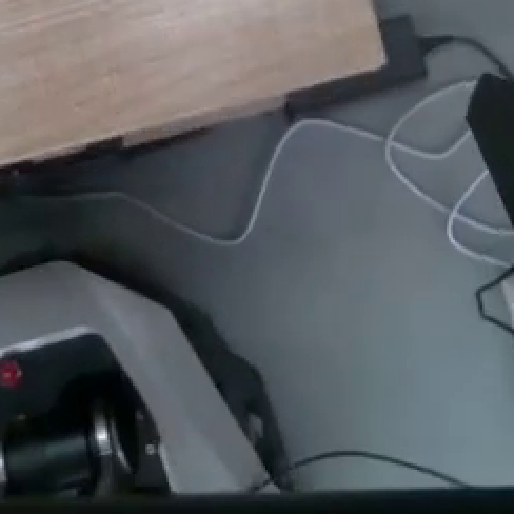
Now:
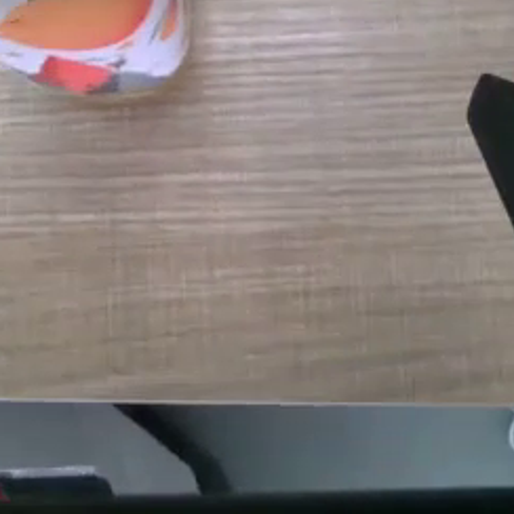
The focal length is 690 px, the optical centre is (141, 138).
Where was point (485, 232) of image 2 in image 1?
out of view
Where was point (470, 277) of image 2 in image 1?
[211, 14]
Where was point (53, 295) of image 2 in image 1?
out of view
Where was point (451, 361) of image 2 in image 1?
[209, 73]
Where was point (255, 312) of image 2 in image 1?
[75, 74]
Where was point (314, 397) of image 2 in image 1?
[126, 121]
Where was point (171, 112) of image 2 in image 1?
out of view
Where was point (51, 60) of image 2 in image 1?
out of view
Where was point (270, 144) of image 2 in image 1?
out of view
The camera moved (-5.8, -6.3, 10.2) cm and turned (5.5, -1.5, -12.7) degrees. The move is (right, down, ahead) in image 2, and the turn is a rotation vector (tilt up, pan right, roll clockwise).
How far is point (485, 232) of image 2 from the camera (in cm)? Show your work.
Match in image 1: out of view, so can't triangulate
Depth by eye ≈ 22.4 cm
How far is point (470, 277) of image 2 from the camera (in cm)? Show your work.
Match in image 1: (211, 14)
Lens distortion: small
Corrected for the turn = (211, 14) rotated by (-5.5, 1.5, 12.7) degrees = (246, 101)
Shift in x = 246 - 470 = -224 px
Pixels from centre = 246 - 141 = 105 px
Depth = (focal length × move right - pixels from centre × move ahead) / shift = (690 × (-5.8) - 105 × 10.2) / (-224) = (-4002 - 1071) / (-224) = -5073 / (-224) = 22.6 cm
